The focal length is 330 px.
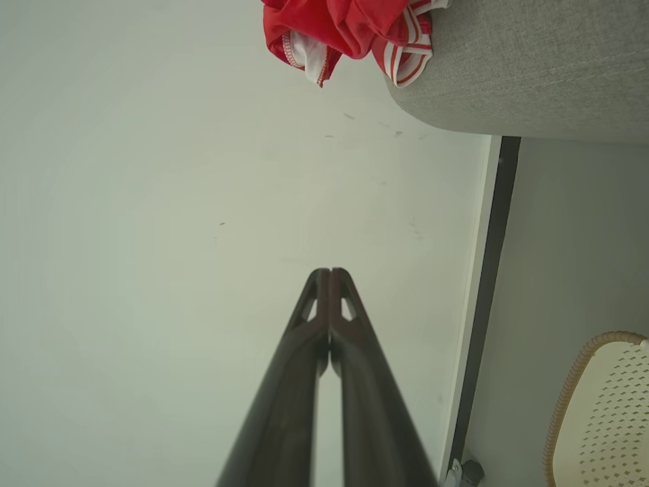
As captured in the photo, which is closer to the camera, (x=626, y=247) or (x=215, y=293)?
(x=626, y=247)

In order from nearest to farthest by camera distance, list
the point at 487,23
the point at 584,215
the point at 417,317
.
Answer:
the point at 487,23
the point at 584,215
the point at 417,317

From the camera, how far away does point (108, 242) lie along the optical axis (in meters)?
0.631

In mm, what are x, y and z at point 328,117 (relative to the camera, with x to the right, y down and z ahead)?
(8, -223, 597)

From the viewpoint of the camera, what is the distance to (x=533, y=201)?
0.614 metres

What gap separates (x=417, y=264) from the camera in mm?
714

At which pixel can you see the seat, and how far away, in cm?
(586, 74), 16.1 cm

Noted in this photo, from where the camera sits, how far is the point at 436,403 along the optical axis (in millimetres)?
867

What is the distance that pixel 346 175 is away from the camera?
63.5cm

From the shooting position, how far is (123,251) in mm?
641

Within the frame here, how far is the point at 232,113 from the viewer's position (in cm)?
58.1

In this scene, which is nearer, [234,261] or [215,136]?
[215,136]

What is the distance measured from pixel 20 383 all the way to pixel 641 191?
121.4 cm

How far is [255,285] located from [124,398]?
433 millimetres

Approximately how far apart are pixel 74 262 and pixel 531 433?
0.982 m

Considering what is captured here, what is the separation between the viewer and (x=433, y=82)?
308 millimetres

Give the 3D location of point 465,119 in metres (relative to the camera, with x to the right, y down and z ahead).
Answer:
(0.142, -0.125, 0.330)

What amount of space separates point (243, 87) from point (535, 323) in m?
0.697
